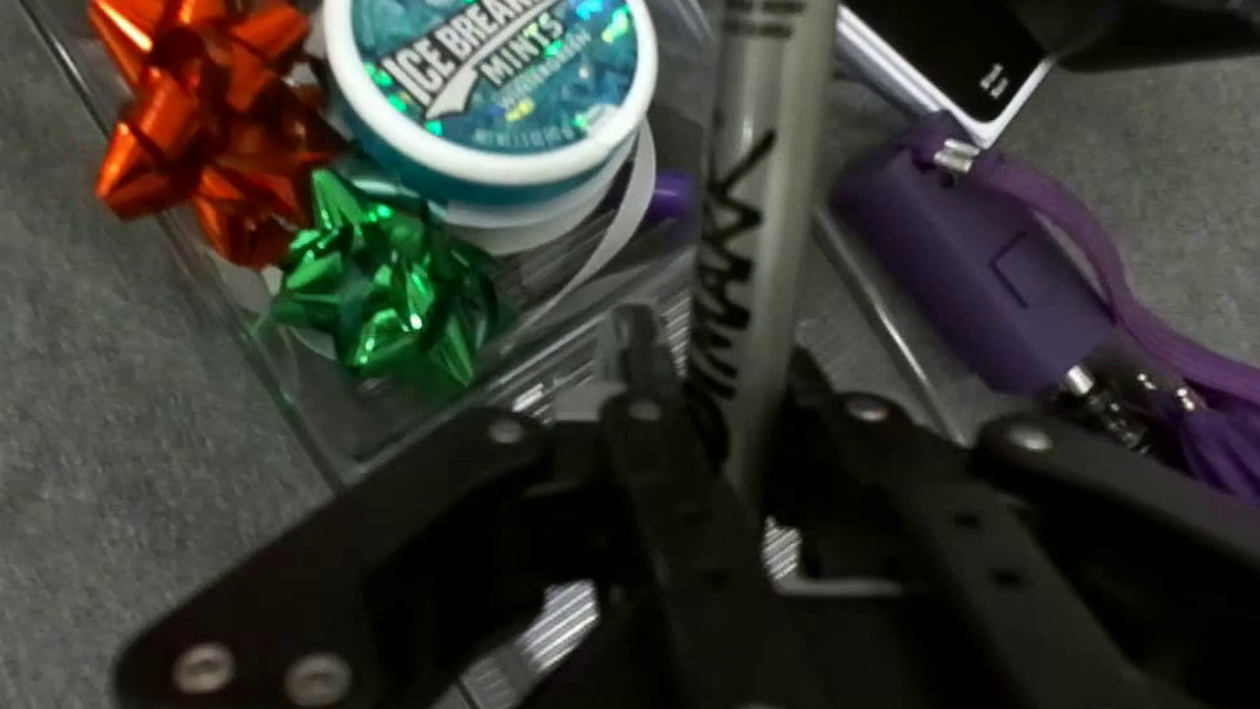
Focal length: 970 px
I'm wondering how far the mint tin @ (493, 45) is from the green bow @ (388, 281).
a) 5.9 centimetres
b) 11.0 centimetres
a) 5.9 centimetres
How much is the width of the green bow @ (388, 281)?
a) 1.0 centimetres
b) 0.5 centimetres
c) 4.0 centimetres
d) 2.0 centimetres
c) 4.0 centimetres
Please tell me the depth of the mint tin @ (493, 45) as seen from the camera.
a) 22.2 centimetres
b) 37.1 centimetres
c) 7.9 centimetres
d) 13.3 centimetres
a) 22.2 centimetres
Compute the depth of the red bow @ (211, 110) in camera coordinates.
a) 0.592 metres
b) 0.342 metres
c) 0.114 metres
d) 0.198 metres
d) 0.198 metres
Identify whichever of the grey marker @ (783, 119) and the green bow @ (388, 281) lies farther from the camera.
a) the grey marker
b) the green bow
b) the green bow
